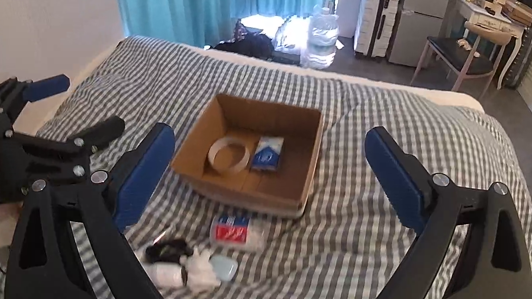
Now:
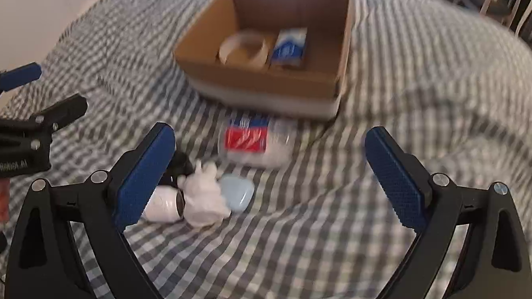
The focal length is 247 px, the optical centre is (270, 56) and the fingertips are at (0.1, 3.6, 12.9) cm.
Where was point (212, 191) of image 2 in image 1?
[207, 269]
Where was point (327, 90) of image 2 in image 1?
[292, 207]
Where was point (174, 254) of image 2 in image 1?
out of view
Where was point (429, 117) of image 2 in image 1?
[375, 222]
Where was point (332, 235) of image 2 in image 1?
out of view
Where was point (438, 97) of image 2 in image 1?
[385, 207]
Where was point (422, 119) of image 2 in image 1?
[369, 223]
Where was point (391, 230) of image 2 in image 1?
out of view
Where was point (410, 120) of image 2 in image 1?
[360, 223]
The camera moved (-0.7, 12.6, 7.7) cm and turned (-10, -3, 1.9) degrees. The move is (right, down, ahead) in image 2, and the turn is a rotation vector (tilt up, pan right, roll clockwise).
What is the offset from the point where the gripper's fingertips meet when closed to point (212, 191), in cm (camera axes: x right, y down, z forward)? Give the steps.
Match in image 1: (207, 269)
Lens distortion: too large to triangulate
Depth ≈ 23.6 cm
Right of the camera ≈ -6.4 cm
Down from the camera ≈ 14.7 cm
Offset = (right, down, depth) - fingertips = (-6.4, 14.7, 23.6) - (0.1, 3.6, 12.9) = (-6.5, 11.1, 10.7) cm
Would the fingertips close on that exact spot? no
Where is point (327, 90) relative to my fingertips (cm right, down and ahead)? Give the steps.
Match in image 1: (292, 207)
Lens distortion: too large to triangulate
Depth ≈ 27.0 cm
Right of the camera ≈ 6.4 cm
Down from the camera ≈ 3.8 cm
Offset = (right, down, depth) - fingertips = (6.4, 3.8, 27.0) - (0.1, 3.6, 12.9) = (6.3, 0.2, 14.1) cm
Would the fingertips close on that exact spot? no
